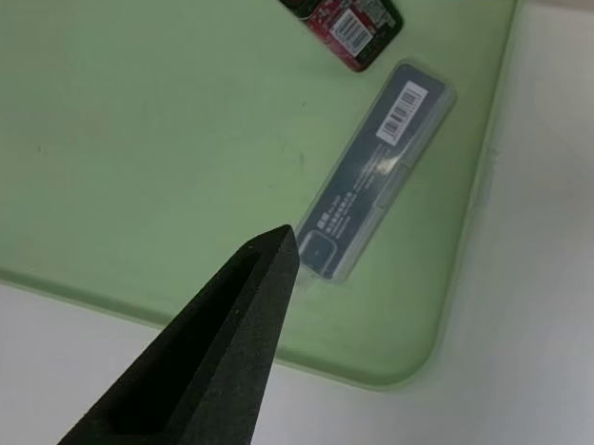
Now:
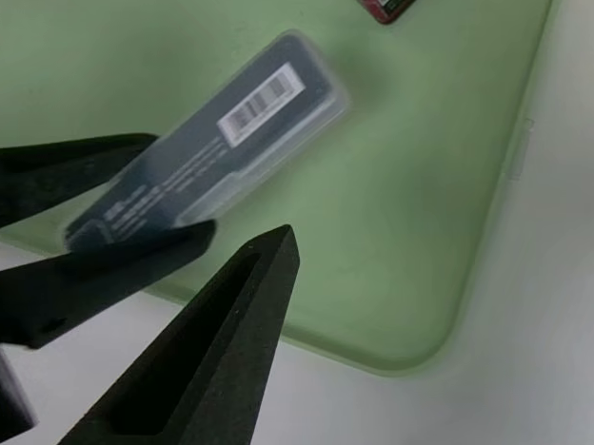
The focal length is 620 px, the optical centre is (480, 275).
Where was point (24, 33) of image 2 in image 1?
[29, 96]
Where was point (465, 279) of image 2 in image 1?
[443, 297]
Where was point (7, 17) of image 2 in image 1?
[13, 82]
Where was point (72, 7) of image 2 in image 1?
[73, 69]
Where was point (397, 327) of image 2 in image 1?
[383, 345]
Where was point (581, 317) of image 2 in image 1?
[549, 326]
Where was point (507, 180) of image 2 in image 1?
[476, 205]
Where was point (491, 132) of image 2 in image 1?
[459, 163]
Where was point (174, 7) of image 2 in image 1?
[166, 64]
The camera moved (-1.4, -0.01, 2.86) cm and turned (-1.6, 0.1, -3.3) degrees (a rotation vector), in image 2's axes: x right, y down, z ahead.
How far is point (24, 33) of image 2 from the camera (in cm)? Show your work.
Match in image 1: (29, 96)
Lens distortion: too large to triangulate
Depth by eye ≈ 36.3 cm
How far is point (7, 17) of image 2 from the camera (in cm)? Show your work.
Match in image 1: (13, 82)
Lens distortion: too large to triangulate
Depth by eye ≈ 36.6 cm
